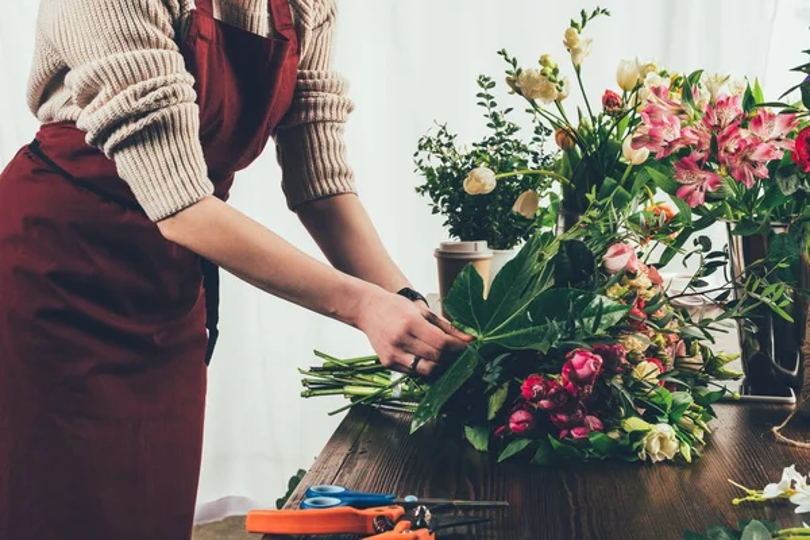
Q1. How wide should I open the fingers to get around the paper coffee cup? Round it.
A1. approx. 0.1 m

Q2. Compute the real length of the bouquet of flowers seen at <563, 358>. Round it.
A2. approx. 0.5 m

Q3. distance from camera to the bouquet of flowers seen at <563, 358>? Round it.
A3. approx. 1.6 m

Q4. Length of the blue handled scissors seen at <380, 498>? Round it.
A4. approx. 0.2 m

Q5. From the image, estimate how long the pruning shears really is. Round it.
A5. approx. 0.2 m

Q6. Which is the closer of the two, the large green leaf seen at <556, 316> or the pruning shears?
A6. the pruning shears

